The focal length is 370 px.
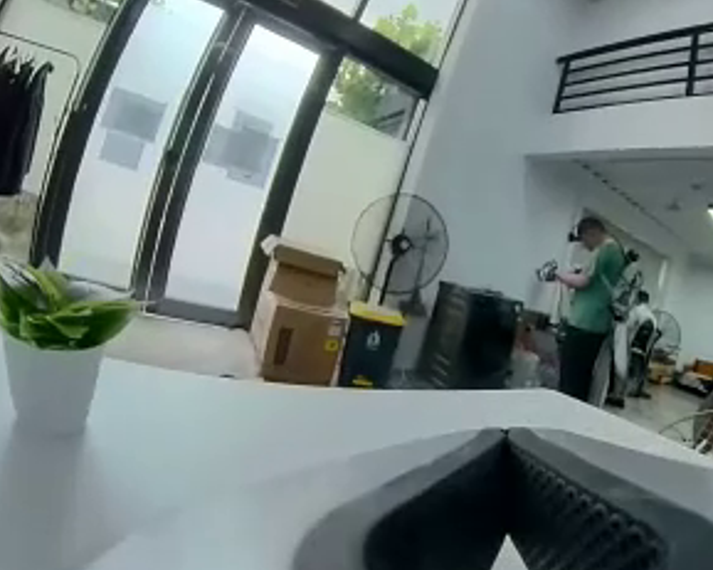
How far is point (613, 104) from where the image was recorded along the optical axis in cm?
244.3

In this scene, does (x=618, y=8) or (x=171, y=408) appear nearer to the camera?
(x=171, y=408)

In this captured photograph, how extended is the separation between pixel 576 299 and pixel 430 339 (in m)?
1.269

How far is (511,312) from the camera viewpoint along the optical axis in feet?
9.284

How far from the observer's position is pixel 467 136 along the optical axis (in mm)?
3085

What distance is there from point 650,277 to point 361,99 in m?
5.185

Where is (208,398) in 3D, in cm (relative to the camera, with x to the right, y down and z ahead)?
(-20.6, 15.3, 52.9)

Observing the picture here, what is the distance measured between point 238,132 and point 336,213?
0.987 m

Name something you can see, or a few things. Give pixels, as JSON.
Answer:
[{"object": "small potted plant", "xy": [53, 339]}]

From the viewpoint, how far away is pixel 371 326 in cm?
249.9

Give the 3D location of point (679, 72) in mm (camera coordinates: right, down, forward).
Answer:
(2551, -1817, 1999)

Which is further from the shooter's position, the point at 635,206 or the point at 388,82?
the point at 635,206

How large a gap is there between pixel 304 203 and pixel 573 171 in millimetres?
2970

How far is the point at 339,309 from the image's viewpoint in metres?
2.681

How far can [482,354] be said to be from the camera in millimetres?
2794

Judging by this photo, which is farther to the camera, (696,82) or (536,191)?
(536,191)

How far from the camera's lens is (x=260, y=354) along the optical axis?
2484 millimetres

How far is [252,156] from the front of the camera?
284.4cm
